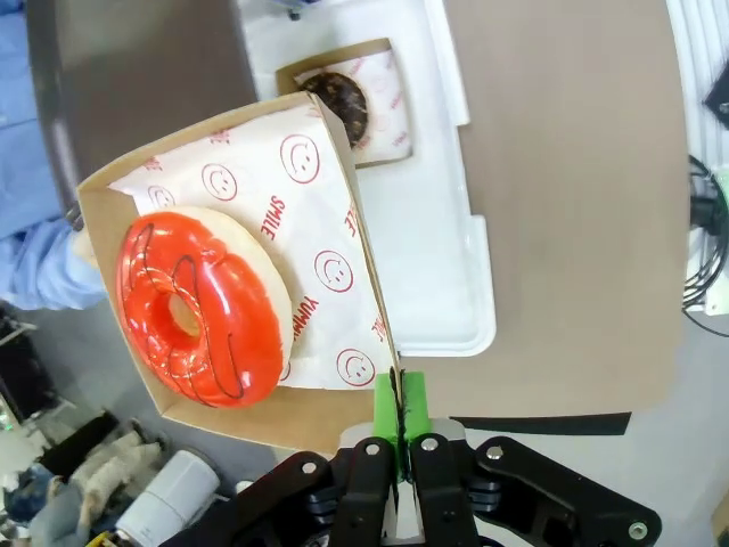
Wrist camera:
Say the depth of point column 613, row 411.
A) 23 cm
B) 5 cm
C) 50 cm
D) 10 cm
C
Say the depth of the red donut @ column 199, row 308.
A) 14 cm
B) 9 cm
A
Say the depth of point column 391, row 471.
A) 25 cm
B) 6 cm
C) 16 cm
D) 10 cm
D
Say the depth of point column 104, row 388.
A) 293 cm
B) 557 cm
A
